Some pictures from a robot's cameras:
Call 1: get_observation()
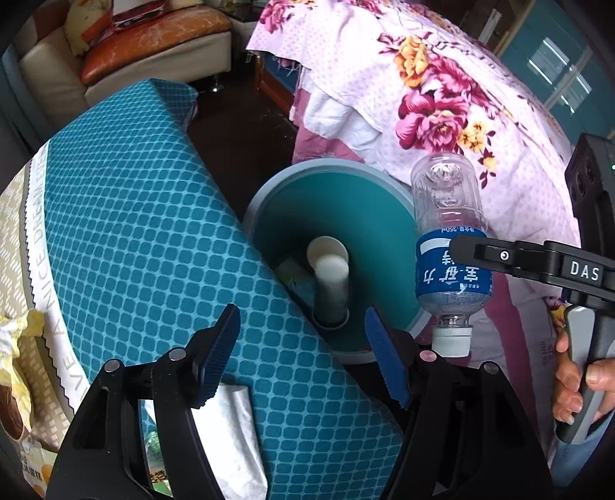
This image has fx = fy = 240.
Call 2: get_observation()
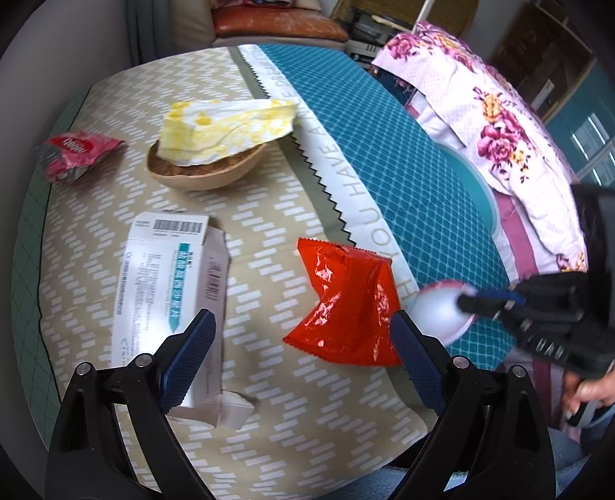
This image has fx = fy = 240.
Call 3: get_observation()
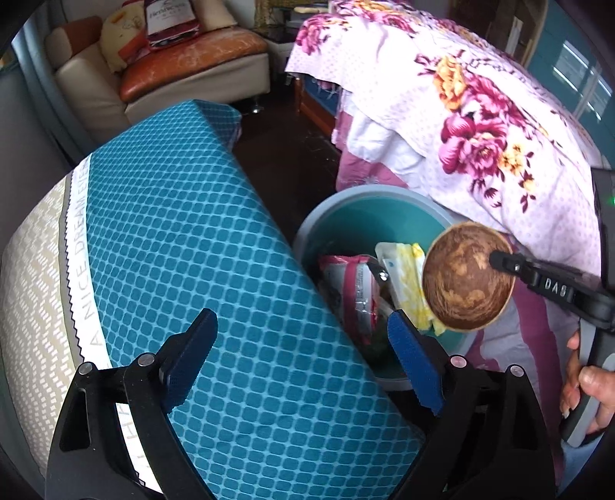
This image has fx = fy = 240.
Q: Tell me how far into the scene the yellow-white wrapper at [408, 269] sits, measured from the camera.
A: It's about 303 millimeters away.
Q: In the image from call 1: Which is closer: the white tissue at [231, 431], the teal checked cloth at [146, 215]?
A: The white tissue, I think.
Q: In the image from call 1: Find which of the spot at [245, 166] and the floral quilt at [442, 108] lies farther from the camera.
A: My answer is the spot at [245, 166].
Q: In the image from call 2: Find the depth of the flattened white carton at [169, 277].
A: 133 millimeters from the camera.
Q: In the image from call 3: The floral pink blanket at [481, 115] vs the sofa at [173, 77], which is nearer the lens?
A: The floral pink blanket sits closer.
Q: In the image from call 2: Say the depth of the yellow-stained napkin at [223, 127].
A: Approximately 179 millimeters.
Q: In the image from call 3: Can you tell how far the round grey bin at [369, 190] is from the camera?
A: 275 millimeters from the camera.
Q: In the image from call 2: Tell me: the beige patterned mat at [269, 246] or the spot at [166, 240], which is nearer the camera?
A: I'd say the spot at [166, 240].
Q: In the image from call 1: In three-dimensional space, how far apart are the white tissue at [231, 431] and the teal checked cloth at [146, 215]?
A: 174 millimeters
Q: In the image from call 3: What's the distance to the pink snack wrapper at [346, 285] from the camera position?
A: About 256 millimeters.
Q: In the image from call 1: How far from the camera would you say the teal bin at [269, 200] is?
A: About 257 millimeters from the camera.
